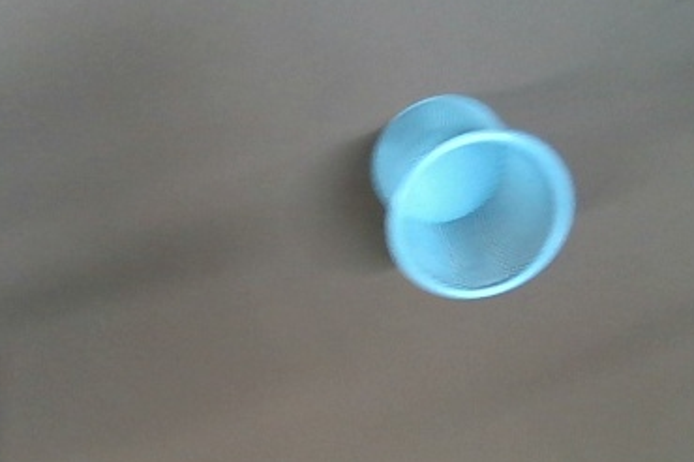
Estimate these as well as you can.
the blue cup located at (477, 194) camera depth (cm): 44.7
the blue cup located at (477, 194) grip opening (cm): 8.8
